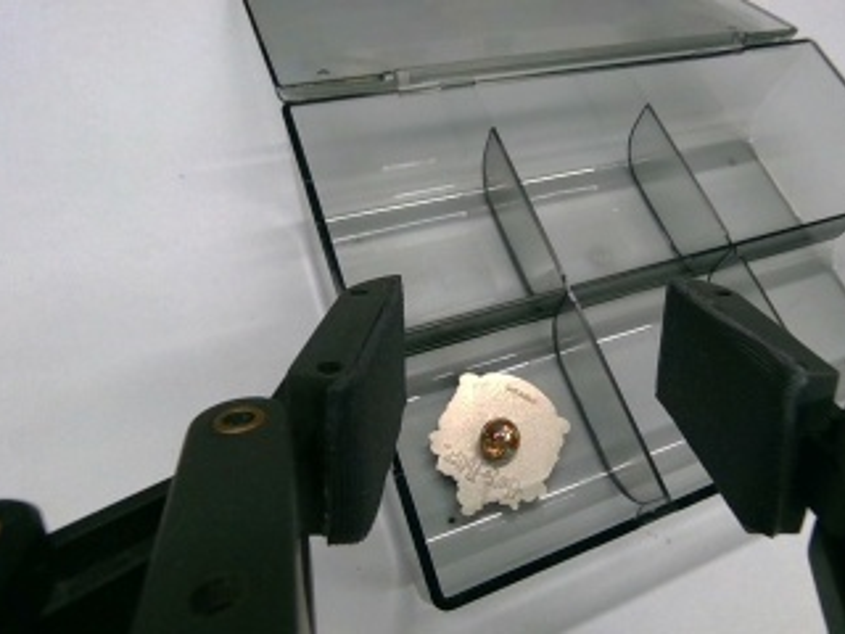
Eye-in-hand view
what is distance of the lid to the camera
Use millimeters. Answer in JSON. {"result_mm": 175}
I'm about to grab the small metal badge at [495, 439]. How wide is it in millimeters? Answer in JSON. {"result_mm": 32}
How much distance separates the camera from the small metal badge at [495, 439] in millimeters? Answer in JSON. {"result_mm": 153}
